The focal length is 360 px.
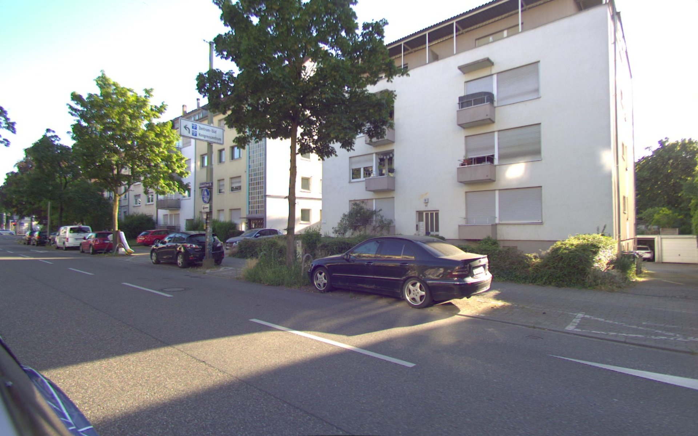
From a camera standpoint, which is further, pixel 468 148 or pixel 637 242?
pixel 637 242

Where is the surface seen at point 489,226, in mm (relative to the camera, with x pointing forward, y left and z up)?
(17059, -6885, -457)

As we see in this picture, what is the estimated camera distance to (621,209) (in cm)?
1562

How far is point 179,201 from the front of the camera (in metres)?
39.0

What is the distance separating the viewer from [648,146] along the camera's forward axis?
183 ft

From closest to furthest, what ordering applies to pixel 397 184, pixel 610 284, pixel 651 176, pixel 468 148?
pixel 610 284, pixel 468 148, pixel 397 184, pixel 651 176

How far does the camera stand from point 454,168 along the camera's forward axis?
1904 cm

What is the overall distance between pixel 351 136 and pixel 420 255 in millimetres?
3301

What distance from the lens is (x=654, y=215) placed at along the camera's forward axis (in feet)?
117

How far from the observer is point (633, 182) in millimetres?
24833

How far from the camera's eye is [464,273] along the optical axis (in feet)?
22.3

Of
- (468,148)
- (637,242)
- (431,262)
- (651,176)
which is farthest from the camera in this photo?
(651,176)

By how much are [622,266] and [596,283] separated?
2303mm

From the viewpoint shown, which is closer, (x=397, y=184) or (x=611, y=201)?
(x=611, y=201)

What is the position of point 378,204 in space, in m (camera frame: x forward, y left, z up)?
(22.36, -2.15, 0.78)

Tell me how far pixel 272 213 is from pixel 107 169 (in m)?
11.5

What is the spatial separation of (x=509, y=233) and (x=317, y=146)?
34.2 ft

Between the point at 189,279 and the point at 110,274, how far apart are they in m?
3.17

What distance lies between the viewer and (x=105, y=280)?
10422 millimetres

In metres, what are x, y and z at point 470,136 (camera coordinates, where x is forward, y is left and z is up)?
(18.62, -6.53, 4.00)

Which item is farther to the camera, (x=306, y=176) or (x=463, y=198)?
(x=306, y=176)

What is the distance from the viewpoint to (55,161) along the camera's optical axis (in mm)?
28638

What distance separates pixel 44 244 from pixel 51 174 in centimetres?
763
